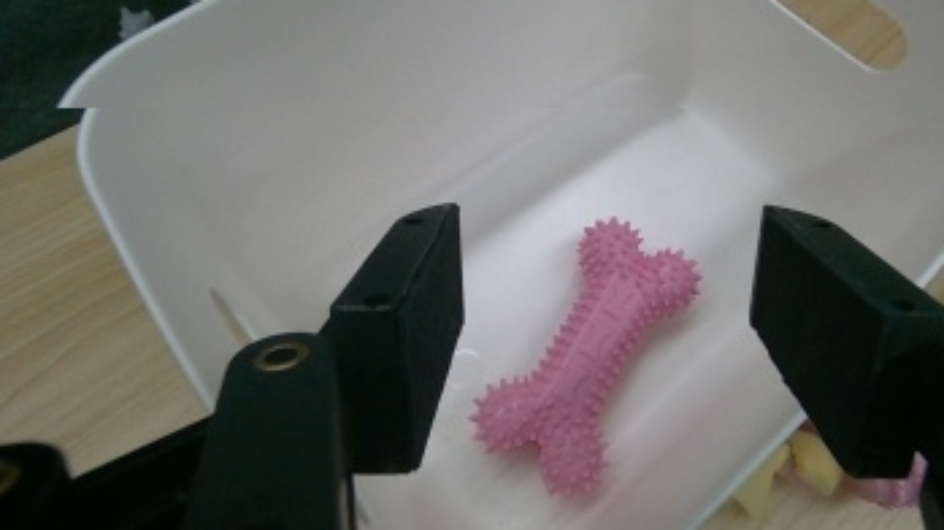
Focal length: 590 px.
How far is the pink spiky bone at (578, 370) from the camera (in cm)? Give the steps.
Real size: about 9.6 cm
Opposite edges: (534, 451), (645, 249)
Size in pixels = sqrt((645 - 534)^2 + (451 - 249)^2) = 230 px
Depth = focal length * real size / size in pixels = 590 * 9.6 / 230 = 24.6 cm
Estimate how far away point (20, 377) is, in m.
0.25
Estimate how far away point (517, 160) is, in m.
0.31
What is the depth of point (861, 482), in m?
0.24
